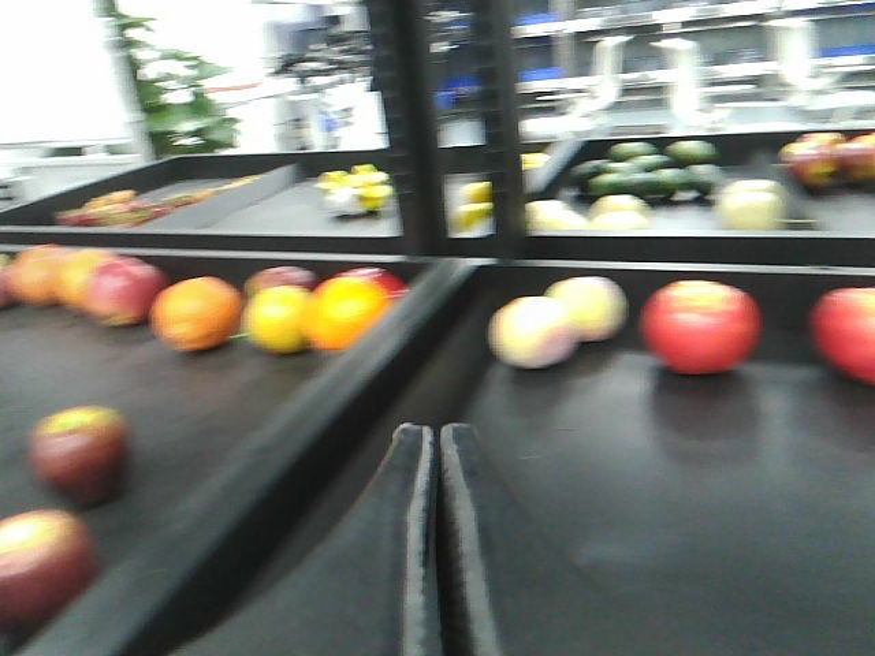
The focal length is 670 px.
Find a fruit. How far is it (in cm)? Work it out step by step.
Location: (700, 324)
Edges: (700, 280), (700, 373)
Apparent size = 373 − 280 = 93 px
Real size ≈ 9.5 cm
Distance from the camera = focal length × real size ÷ apparent size = 670 × 9.5 ÷ 93 = 68.4 cm
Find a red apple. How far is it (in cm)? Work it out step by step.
Location: (126, 286)
Edges: (107, 325), (139, 260)
Apparent size = √((139 − 107)² + (325 − 260)²) = 72 px
Real size ≈ 10.1 cm
Distance from the camera = focal length × real size ÷ apparent size = 670 × 10.1 ÷ 72 = 94.0 cm
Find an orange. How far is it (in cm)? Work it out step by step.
Location: (196, 313)
Edges: (196, 278), (196, 349)
Apparent size = 349 − 278 = 71 px
Real size ≈ 9.0 cm
Distance from the camera = focal length × real size ÷ apparent size = 670 × 9.0 ÷ 71 = 84.9 cm
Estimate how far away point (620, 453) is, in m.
0.580
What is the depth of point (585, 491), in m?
0.540
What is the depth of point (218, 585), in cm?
41.9
